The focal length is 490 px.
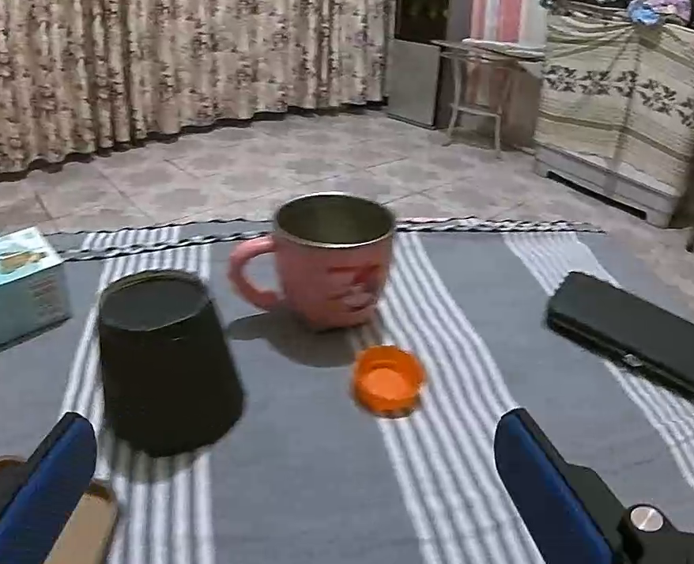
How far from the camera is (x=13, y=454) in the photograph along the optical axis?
0.199 m

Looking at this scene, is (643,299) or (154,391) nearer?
(154,391)

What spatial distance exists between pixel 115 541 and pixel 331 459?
0.362 feet

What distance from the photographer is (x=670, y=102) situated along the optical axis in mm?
1584

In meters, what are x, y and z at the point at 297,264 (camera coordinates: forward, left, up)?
(0.284, 0.029, 0.010)

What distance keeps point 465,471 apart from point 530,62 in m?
2.516

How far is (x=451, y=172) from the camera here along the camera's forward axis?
2.097m

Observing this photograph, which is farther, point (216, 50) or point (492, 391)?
point (216, 50)

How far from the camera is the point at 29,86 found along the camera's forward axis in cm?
164.1

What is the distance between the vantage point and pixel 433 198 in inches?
71.29

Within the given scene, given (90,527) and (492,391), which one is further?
(492,391)

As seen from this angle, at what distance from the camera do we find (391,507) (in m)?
0.209

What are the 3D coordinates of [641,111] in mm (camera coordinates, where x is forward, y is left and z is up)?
(1689, -1254, 700)

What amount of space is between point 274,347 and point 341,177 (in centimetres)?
169.9

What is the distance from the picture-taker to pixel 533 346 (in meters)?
0.318

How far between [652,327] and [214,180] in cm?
173.1

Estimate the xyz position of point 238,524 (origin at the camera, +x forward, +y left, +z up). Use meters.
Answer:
(0.193, 0.045, -0.107)

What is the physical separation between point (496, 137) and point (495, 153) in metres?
0.085

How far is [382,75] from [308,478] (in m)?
3.039

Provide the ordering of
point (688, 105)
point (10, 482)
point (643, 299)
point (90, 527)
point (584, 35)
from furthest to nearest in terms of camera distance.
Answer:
point (584, 35), point (688, 105), point (643, 299), point (90, 527), point (10, 482)

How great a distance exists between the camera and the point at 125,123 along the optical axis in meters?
2.045

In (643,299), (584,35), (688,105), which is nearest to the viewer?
(643,299)

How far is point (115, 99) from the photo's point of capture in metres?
1.949
